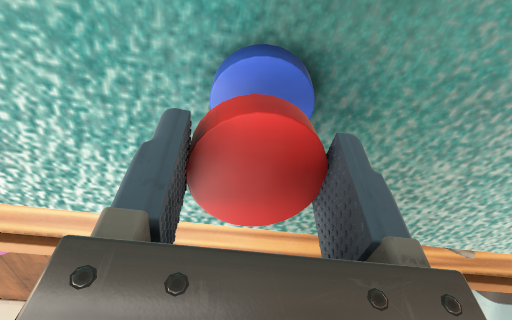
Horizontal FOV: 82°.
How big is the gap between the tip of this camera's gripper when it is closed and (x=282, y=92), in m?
0.05

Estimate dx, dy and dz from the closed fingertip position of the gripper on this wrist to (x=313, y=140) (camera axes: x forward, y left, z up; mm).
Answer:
(-15, -22, 5)

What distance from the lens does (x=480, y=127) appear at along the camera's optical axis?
7.74 inches

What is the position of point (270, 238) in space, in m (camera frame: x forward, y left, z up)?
(0.310, -0.015, -0.083)

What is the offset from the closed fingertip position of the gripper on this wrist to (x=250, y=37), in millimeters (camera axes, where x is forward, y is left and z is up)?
(24, 4, 63)

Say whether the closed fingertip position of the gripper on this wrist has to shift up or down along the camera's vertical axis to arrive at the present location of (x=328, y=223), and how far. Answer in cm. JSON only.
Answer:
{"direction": "down", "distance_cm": 2.8}

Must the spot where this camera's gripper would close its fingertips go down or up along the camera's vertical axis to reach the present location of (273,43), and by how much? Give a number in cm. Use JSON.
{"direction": "up", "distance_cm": 6.1}

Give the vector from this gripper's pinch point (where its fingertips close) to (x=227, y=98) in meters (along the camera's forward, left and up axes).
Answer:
(0.033, 0.017, 0.032)

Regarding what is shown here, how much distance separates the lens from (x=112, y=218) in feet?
0.24

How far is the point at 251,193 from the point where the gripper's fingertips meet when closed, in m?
0.02

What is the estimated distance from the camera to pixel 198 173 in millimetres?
120

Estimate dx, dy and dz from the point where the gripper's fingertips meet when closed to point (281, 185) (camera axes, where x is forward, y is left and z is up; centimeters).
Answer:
(-0.4, -1.0, -1.3)

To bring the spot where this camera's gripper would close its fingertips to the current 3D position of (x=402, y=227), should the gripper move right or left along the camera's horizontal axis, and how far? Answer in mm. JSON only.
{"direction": "right", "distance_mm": 44}

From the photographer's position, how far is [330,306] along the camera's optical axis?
2.41 inches

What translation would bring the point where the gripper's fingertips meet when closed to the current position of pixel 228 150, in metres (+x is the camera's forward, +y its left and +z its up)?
(-0.016, 0.012, 0.001)

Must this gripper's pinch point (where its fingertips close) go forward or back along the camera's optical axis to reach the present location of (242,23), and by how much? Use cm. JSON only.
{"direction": "forward", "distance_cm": 2.0}

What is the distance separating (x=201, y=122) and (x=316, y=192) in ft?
0.19

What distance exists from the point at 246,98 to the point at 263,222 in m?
0.06

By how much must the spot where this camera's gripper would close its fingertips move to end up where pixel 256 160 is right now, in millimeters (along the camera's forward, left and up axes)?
(-12, 1, -2)

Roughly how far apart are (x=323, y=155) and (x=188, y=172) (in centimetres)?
5.6
